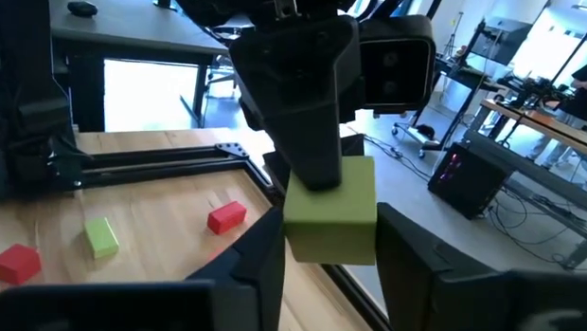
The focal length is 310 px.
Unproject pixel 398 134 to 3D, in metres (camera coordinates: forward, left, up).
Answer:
(3.944, -1.348, 0.402)

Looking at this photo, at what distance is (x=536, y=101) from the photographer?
2844 mm

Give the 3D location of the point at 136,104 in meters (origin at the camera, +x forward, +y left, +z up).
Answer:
(2.622, 1.329, 0.514)

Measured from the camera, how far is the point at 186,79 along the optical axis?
332.5cm

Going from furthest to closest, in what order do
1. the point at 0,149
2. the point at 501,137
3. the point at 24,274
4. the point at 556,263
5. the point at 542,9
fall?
the point at 542,9 → the point at 501,137 → the point at 556,263 → the point at 0,149 → the point at 24,274

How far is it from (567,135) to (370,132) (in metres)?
1.838

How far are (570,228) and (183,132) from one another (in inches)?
143.36

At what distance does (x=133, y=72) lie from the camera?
10.424ft

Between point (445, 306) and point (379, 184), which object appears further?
point (379, 184)

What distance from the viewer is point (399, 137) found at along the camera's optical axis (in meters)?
3.824

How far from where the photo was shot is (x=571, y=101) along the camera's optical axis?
2773mm

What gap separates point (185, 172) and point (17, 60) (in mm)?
308

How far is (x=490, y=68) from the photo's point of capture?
332.8 cm

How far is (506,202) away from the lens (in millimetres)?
3039

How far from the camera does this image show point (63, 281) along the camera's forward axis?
0.382 meters

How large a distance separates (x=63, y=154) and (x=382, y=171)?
273.4 cm

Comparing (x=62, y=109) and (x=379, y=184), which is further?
(x=379, y=184)

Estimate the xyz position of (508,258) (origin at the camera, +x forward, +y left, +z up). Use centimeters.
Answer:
(225.9, -161.4, -69.6)

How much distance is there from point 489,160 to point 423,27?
9.334 feet

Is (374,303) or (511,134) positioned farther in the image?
(511,134)

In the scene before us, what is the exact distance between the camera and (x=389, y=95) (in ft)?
0.642

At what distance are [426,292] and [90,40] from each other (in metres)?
0.930

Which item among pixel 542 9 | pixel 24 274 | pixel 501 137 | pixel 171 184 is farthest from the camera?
pixel 542 9
